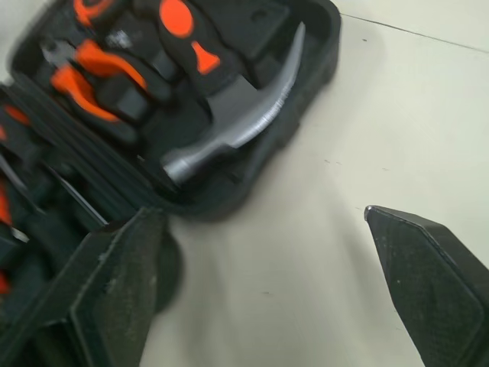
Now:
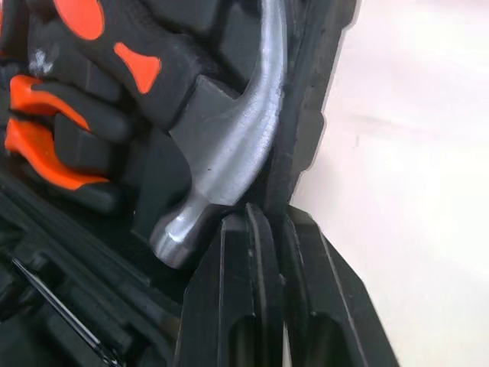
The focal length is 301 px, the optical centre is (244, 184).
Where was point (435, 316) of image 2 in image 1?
[414, 160]
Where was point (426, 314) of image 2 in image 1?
[407, 158]
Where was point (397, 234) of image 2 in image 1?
[398, 102]
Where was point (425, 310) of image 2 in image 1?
[407, 156]
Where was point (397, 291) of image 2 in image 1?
[388, 143]
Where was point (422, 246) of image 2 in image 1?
[417, 111]
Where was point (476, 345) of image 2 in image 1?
[438, 177]
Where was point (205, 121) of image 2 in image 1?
moved
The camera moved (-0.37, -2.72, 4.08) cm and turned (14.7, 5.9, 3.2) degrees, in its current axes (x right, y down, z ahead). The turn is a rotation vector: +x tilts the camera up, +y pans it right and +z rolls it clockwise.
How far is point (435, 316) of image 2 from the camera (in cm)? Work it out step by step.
In image 1: (414, 160)
Lens distortion: small
Corrected for the turn = (414, 160) rotated by (-14.7, -5.9, -3.2) degrees = (377, 229)
Parallax in y = 229 - 316 = -87 px
Pixels from centre = 229 - 184 = 45 px
Depth = (focal length * move down - pixels from centre * move ahead) / parallax = (301 * (-2.72) - 45 * 4.08) / (-87) = (-818.72 - 183.6) / (-87) = -1002.32 / (-87) = 11.5 cm
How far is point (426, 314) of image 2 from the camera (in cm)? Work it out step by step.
In image 1: (407, 158)
Lens distortion: small
Corrected for the turn = (407, 158) rotated by (-14.7, -5.9, -3.2) degrees = (370, 227)
Parallax in y = 227 - 314 = -87 px
Pixels from centre = 227 - 184 = 43 px
Depth = (focal length * move down - pixels from centre * move ahead) / parallax = (301 * (-2.72) - 43 * 4.08) / (-87) = (-818.72 - 175.44) / (-87) = -994.16 / (-87) = 11.4 cm
